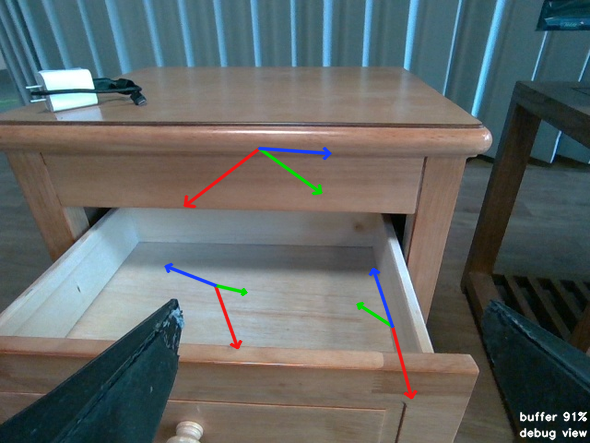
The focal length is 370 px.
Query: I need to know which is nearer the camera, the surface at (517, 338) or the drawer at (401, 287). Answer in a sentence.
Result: Of the drawer at (401, 287) and the surface at (517, 338), the one nearer the lens is the surface at (517, 338).
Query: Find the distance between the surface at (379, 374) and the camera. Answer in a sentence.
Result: The surface at (379, 374) lies at roughly 21.5 centimeters from the camera.
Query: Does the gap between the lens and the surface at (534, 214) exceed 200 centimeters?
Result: nope
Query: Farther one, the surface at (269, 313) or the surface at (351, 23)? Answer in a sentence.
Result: Comparing the surface at (351, 23) and the surface at (269, 313), the more distant object is the surface at (351, 23).
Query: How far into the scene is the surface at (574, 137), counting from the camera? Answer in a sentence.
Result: From the viewpoint of this photo, the surface at (574, 137) is 46.1 centimeters away.
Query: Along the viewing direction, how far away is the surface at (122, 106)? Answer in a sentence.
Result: In this image, the depth of the surface at (122, 106) is roughly 39.1 centimeters.
